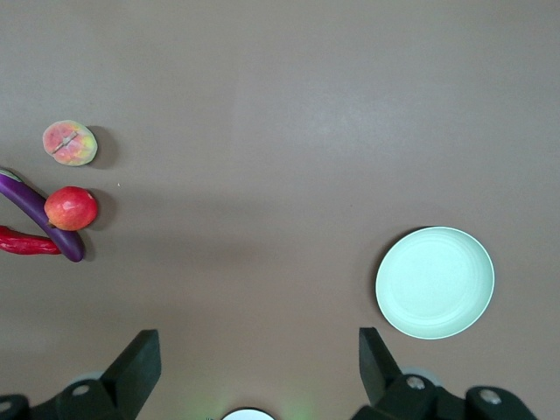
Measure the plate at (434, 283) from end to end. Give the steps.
Physical span: about 22.7 cm
Opposite edges: (392, 325), (476, 241)
Apparent span = sqrt((476 - 392)^2 + (325 - 241)^2) = 119 px
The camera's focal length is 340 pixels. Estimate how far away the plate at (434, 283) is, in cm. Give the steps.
Distance from the camera = focal length * physical span / apparent span = 340 * 22.7 / 119 = 64.9 cm
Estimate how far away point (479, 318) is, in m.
0.672
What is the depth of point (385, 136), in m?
0.614
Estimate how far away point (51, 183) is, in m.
0.641
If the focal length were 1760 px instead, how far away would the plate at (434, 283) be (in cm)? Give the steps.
Distance from the camera = focal length * physical span / apparent span = 1760 * 22.7 / 119 = 335.7 cm
